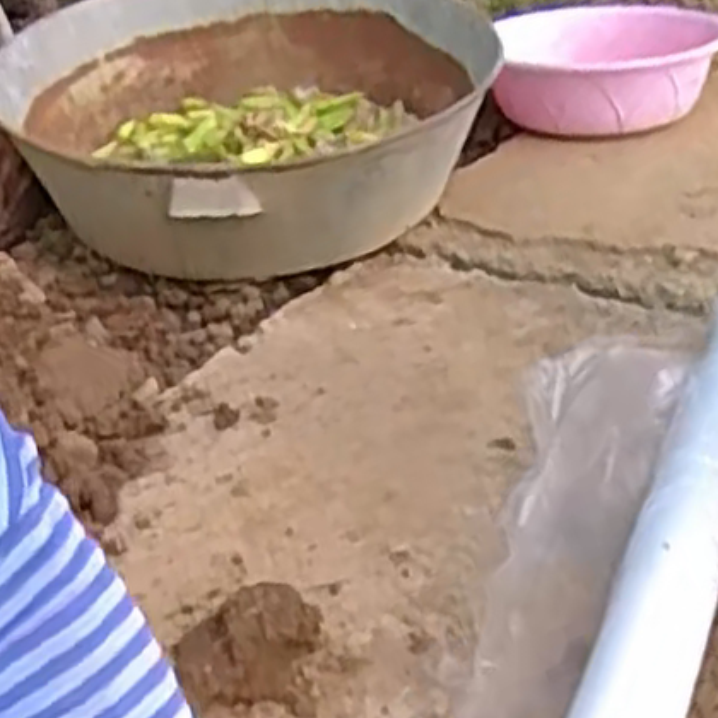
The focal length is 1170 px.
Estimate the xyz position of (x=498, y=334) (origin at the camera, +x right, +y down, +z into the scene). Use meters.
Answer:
(0.145, -0.027, 1.226)

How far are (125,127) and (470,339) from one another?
794 millimetres

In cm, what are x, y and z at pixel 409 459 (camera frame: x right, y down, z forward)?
(4.4, 8.7, 104.9)

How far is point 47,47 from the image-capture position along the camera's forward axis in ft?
5.580

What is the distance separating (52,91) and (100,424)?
2.513 feet

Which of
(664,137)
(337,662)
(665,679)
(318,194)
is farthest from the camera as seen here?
(664,137)

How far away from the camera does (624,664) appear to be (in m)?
0.627

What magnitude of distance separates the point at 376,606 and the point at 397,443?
217 millimetres

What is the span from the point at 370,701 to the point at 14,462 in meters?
0.495

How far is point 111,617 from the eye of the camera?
0.364 m

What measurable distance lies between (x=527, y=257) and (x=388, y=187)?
19.4 centimetres

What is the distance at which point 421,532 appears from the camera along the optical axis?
37.53 inches

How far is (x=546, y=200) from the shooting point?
4.998 feet

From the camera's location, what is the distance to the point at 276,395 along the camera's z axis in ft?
3.787

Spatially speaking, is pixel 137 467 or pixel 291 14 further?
pixel 291 14

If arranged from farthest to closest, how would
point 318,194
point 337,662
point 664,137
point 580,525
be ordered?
1. point 664,137
2. point 318,194
3. point 337,662
4. point 580,525

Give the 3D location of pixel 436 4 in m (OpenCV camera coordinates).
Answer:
(0.110, -0.500, 1.615)

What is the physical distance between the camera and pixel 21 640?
13.47 inches

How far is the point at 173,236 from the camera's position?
1365 mm

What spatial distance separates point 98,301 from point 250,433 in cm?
37.6

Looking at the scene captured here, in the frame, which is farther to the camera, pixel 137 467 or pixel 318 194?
pixel 318 194

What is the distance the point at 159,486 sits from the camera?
3.402 feet

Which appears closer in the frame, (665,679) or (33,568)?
(33,568)
